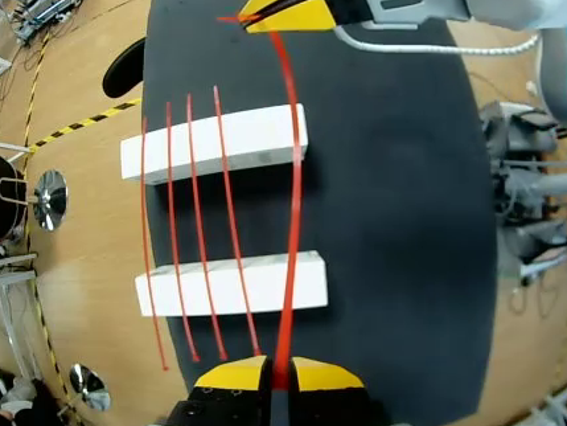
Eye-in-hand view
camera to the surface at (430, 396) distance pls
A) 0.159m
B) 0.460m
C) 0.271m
B
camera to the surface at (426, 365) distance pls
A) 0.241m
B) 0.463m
B
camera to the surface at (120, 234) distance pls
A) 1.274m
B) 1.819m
A
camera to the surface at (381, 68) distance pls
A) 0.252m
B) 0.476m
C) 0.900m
B
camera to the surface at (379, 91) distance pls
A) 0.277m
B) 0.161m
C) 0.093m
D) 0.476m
D
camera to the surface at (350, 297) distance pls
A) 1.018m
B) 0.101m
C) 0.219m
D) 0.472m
D
